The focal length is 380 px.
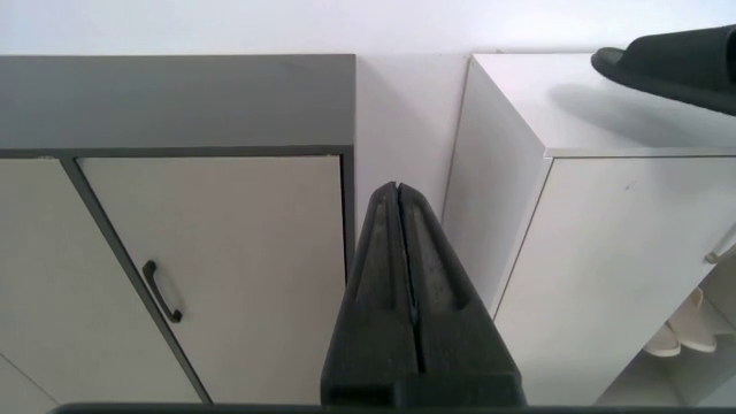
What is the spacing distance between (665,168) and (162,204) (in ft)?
1.551

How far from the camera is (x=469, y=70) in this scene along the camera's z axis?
1.843 feet

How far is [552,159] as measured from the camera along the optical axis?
34.1 cm

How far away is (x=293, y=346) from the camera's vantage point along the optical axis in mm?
541

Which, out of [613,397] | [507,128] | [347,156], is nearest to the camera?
[347,156]

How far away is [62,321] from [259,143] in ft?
1.326

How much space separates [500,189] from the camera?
17.43 inches

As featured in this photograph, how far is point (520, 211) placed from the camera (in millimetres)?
388

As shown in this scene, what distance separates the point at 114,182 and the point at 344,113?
22.6cm

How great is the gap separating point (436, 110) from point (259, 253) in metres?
0.365

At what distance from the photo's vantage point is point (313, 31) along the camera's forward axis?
533 mm

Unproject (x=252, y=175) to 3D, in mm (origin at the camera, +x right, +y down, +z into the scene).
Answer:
(-103, -32, 348)

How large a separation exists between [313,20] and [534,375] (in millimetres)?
638

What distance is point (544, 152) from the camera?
33.6 centimetres

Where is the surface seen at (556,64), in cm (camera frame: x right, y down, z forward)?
(25.4, -19.6, 51.5)

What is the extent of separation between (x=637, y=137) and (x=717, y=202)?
12.1cm

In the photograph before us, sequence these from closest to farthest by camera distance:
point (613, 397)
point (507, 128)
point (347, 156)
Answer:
point (347, 156)
point (507, 128)
point (613, 397)

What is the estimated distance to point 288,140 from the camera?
0.342 meters

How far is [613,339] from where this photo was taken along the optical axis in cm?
55.7

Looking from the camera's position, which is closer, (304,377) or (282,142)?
(282,142)

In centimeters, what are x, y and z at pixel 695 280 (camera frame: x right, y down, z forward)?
(40.0, 8.5, 46.7)

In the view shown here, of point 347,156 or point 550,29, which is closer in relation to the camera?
point 347,156

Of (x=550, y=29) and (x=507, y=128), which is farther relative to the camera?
(x=550, y=29)
